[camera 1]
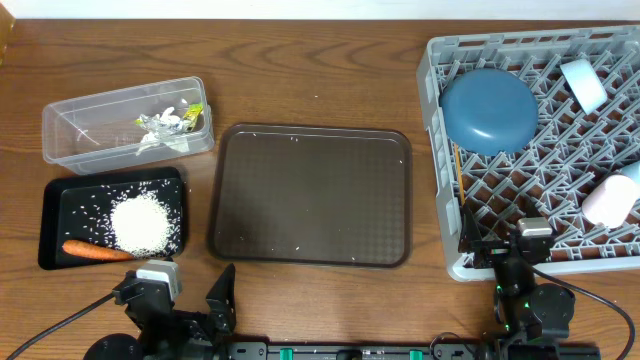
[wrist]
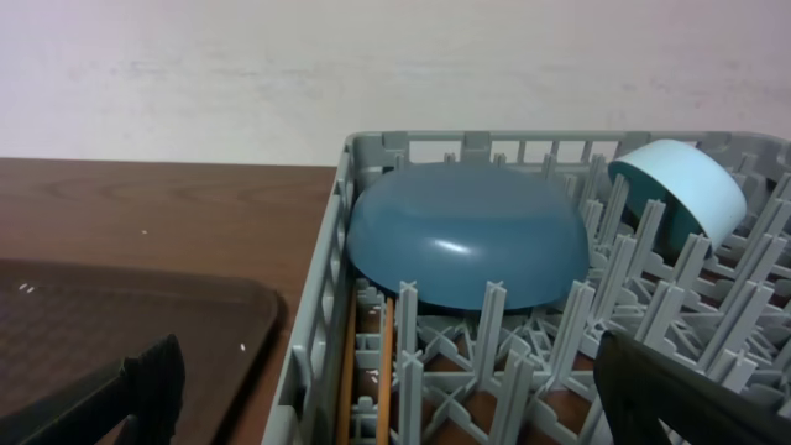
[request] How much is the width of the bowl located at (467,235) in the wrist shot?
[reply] About 174 millimeters across.
